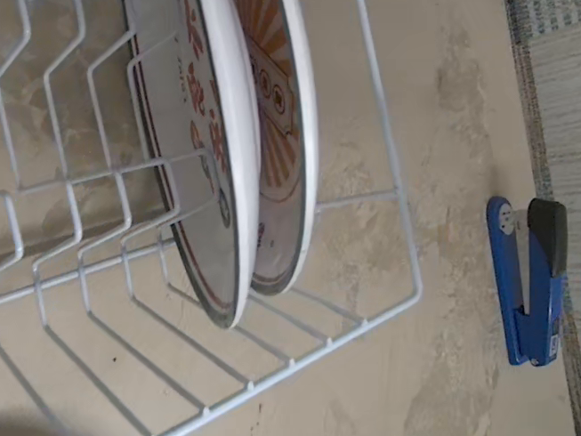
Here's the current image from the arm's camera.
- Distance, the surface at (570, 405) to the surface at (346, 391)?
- 40.2 cm
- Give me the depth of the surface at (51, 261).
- 31.2 cm
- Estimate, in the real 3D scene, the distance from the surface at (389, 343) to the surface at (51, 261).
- 29.4 cm
